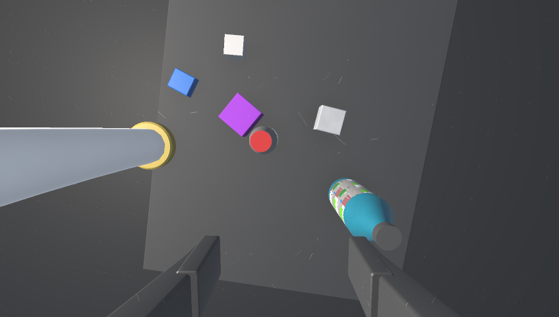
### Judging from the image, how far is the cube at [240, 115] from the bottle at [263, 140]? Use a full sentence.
The distance of the cube at [240, 115] from the bottle at [263, 140] is about 10.6 centimeters.

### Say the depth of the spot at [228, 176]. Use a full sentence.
The spot at [228, 176] lies at roughly 51.0 centimeters from the camera.

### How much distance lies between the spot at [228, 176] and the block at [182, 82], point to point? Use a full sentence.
Taking depth into account, the spot at [228, 176] and the block at [182, 82] are 19.2 centimeters apart.

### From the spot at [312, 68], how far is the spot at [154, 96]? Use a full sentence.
Measured in 3D, the distance from the spot at [312, 68] to the spot at [154, 96] is 117.5 centimeters.

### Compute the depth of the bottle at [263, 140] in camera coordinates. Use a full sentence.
The photo places the bottle at [263, 140] at a depth of 36.1 centimeters.

